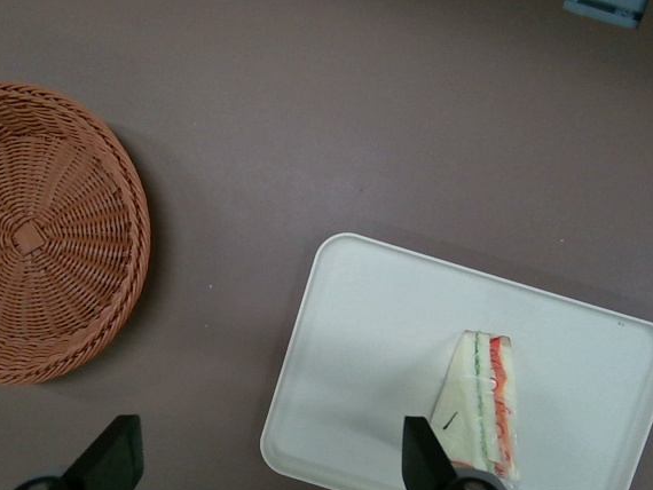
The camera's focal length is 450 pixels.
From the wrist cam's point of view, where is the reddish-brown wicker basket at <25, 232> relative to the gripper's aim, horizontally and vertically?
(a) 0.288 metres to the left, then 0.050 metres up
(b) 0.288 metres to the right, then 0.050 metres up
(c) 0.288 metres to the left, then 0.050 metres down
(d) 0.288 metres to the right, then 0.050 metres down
(a) 0.288 metres to the left, then 0.050 metres up
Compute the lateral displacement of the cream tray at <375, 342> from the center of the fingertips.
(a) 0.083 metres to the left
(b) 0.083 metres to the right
(b) 0.083 metres to the right
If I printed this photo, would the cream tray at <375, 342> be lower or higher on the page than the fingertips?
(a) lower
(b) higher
(b) higher
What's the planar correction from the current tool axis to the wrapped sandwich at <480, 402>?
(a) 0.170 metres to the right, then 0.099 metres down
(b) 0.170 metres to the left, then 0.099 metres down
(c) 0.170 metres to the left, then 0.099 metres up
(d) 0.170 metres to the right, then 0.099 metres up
(a) 0.170 metres to the right, then 0.099 metres down
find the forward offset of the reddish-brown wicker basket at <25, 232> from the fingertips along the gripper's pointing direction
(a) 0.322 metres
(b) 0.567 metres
(a) 0.322 metres
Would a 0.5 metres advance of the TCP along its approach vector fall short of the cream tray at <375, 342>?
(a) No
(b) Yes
(a) No
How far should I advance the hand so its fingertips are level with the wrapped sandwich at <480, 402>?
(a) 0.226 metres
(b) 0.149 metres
(a) 0.226 metres
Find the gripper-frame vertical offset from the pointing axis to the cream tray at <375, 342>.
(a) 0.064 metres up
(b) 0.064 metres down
(b) 0.064 metres down
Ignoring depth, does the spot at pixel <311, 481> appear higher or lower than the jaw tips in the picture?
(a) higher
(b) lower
(b) lower
